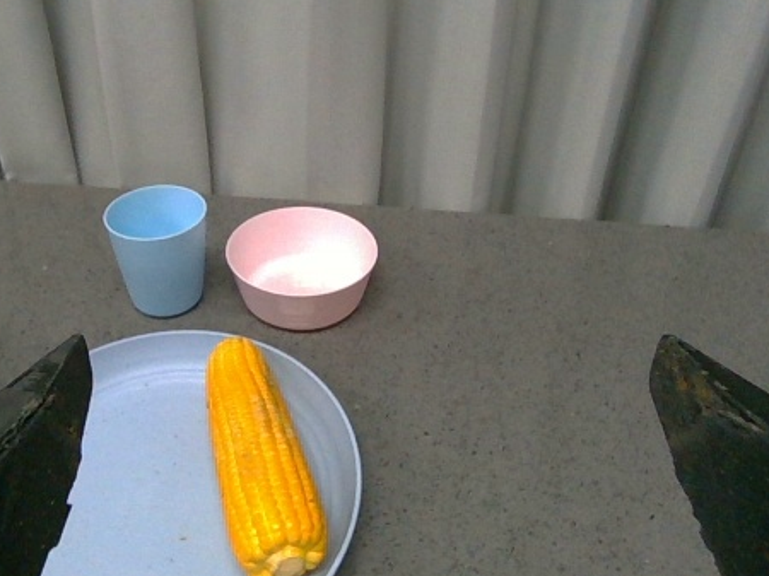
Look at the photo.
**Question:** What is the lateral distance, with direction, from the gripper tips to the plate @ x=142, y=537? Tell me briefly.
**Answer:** 3.8 inches left.

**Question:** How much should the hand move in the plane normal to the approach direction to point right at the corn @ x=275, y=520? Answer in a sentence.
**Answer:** Move 0.8 inches left and 9.2 inches down.

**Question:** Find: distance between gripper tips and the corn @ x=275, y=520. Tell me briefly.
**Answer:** 10.6 inches, roughly.

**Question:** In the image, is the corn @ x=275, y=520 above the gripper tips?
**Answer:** No.

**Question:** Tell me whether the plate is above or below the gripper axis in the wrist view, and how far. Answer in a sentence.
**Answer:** Moving 11.0 inches down aligns it.

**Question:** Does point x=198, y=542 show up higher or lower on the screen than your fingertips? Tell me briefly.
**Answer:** In the picture, point x=198, y=542 appears lower than the fingertips.

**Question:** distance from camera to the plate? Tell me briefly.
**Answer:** Somewhere near 14.7 inches.

